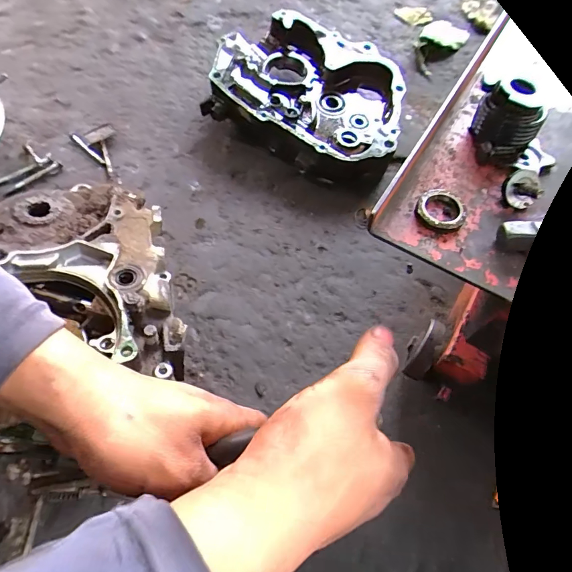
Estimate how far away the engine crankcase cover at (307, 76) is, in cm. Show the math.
Endpoints: (216, 50), (401, 113)
True size: about 23.8 cm
Apparent size = sqrt((401 - 216)^2 + (113 - 50)^2) = 195 px
Focal length: about 400 px
Distance from the camera = focal length * true size / apparent size = 400 * 23.8 / 195 = 48.8 cm
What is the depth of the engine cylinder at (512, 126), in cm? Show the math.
Endpoints: (536, 85), (476, 158)
True size: about 5.6 cm
Apparent size = sqrt((536 - 476)^2 + (158 - 85)^2) = 94 px
Distance from the camera = focal length * true size / apparent size = 400 * 5.6 / 94 = 23.8 cm
